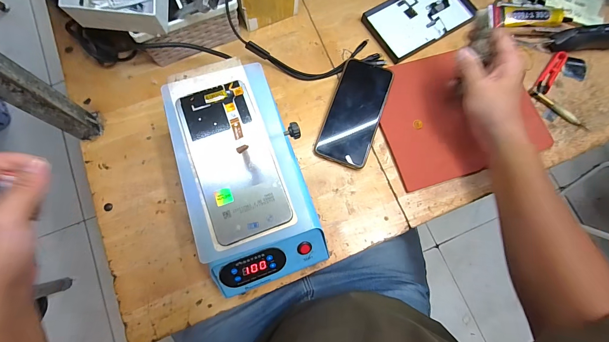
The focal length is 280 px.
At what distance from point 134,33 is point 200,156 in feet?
0.720

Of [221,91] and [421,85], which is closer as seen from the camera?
[221,91]

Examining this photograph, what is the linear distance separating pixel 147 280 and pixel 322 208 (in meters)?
0.251

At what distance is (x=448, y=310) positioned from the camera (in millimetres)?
1030

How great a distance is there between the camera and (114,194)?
0.396 meters

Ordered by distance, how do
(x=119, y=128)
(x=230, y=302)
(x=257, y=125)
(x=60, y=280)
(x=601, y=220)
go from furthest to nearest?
(x=601, y=220)
(x=60, y=280)
(x=119, y=128)
(x=230, y=302)
(x=257, y=125)

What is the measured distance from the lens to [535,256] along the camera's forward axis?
1.122ft

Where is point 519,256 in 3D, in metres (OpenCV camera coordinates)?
(0.271, 0.107, 0.359)

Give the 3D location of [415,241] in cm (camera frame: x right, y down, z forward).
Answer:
(24.4, 15.5, 62.6)

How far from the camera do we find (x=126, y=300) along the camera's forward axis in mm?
365

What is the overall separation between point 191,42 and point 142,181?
215 mm

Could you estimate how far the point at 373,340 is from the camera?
33.8 centimetres

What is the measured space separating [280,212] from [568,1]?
24.45 inches

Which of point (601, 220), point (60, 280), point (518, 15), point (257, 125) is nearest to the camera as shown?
point (257, 125)

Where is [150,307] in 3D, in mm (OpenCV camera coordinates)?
(-197, 175, 364)

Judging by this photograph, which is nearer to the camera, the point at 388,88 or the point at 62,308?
the point at 388,88

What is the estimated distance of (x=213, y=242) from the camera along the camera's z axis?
0.855 ft

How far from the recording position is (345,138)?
0.422 m

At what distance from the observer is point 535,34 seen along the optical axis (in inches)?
18.79

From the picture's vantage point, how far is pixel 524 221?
35.4 cm

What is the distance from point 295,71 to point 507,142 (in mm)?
312

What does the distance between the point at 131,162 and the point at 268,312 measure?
36.6 cm

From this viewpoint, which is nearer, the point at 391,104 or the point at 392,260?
the point at 391,104
